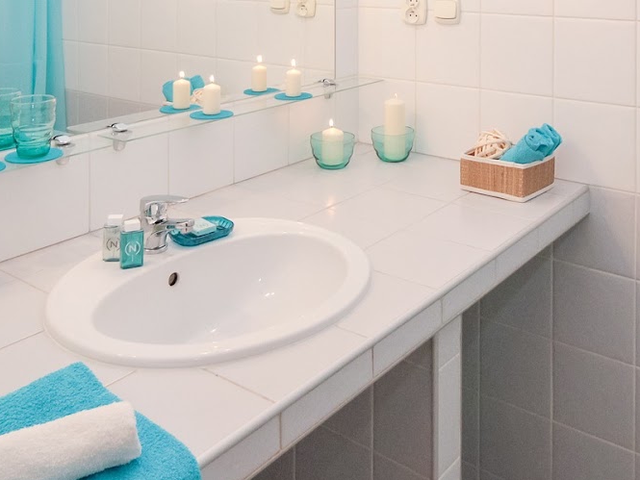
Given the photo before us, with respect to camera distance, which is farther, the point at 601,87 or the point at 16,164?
the point at 601,87

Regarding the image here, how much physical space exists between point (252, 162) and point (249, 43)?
29cm

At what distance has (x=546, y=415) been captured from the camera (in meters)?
2.03

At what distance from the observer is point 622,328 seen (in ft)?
6.11

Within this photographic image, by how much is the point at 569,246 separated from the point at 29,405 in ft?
4.37

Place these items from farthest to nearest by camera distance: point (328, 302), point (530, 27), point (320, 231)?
1. point (530, 27)
2. point (320, 231)
3. point (328, 302)

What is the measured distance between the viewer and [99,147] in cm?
160

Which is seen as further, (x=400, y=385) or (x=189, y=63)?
(x=189, y=63)

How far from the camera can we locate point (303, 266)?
1548mm

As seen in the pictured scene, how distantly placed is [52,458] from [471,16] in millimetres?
1493

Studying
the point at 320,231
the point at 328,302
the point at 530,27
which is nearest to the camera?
the point at 328,302

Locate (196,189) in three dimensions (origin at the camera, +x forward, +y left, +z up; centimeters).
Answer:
(183, 28, 12)

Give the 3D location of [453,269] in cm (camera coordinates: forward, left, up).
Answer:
(139, -23, -5)

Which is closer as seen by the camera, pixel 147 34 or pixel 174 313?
pixel 174 313

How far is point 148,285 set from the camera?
55.1 inches

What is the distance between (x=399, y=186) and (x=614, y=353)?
0.63 meters

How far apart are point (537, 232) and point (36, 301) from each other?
0.95m

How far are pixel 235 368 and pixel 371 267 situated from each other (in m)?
0.39

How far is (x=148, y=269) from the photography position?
140 cm

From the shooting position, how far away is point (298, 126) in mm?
2085

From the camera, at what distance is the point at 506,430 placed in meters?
2.12

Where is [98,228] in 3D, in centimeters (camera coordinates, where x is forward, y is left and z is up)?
(163, 44, 2)

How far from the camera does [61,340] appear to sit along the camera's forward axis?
3.82ft
